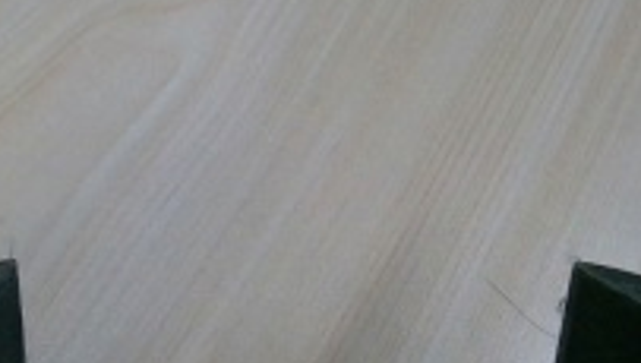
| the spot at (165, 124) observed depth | 17.1 cm |
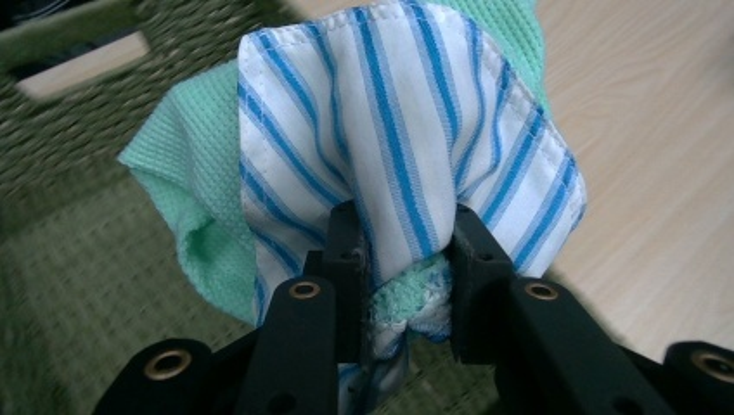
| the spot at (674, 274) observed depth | 29.5 cm |
